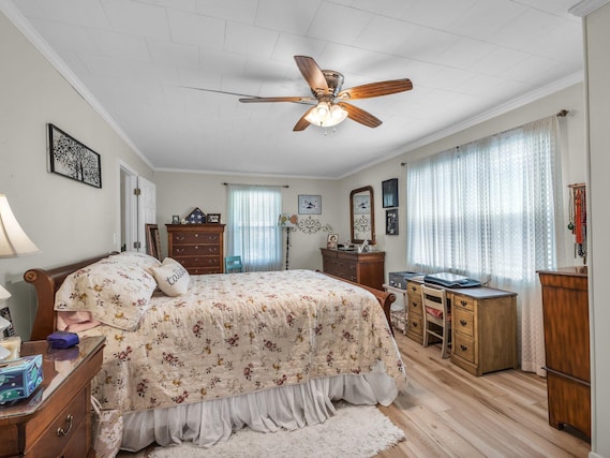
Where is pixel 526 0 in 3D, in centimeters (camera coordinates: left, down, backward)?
(-116, -119, -156)

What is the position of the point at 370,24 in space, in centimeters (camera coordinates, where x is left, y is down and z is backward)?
(-38, -117, -174)

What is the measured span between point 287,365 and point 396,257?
303 cm

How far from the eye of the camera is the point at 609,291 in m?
1.51

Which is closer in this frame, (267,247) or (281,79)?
(281,79)

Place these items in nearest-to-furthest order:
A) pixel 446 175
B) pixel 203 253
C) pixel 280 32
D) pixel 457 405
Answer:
pixel 280 32, pixel 457 405, pixel 446 175, pixel 203 253

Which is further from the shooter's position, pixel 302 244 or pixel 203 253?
pixel 302 244

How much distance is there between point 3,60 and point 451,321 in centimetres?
375

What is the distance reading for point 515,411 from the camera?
213cm

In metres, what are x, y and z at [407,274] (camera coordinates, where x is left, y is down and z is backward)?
(-1.39, 0.60, -4.07)

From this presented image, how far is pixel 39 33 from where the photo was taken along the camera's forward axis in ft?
6.08

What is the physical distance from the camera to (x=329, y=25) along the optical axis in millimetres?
1749

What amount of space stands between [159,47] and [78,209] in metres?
1.40

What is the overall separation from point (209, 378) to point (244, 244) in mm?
4109

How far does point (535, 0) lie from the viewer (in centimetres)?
156

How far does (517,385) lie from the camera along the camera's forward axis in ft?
8.18

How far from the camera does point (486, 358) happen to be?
2698 mm

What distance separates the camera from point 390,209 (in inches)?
189

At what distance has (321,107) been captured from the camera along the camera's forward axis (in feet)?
7.43

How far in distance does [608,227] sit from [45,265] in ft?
10.5

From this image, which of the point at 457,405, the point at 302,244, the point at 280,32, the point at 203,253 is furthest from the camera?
the point at 302,244

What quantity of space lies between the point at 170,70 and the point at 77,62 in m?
0.60
